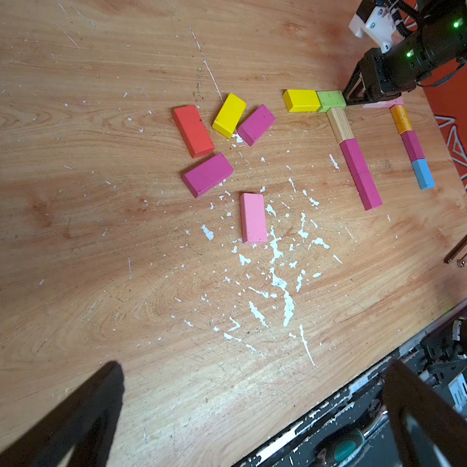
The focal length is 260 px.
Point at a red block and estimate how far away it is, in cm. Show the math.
Position in the image: (188, 120)
Edge pixels: (182, 107), (205, 154)
Span in pixels = √((205 − 182)² + (154 − 107)²) = 52 px
Physical span ≈ 6.4 cm
Depth = focal length × physical span ÷ span in pixels = 260 × 6.4 ÷ 52 = 32.0 cm
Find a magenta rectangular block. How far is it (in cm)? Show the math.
Position in the image: (214, 171)
Edge pixels: (188, 187), (228, 162)
Span in pixels = √((228 − 188)² + (187 − 162)²) = 47 px
Physical span ≈ 6.1 cm
Depth = focal length × physical span ÷ span in pixels = 260 × 6.1 ÷ 47 = 33.7 cm
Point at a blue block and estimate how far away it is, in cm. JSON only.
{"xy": [424, 177], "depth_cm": 52.2}
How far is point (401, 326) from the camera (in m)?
0.411
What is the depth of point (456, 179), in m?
0.595
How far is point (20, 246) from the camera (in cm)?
24.0
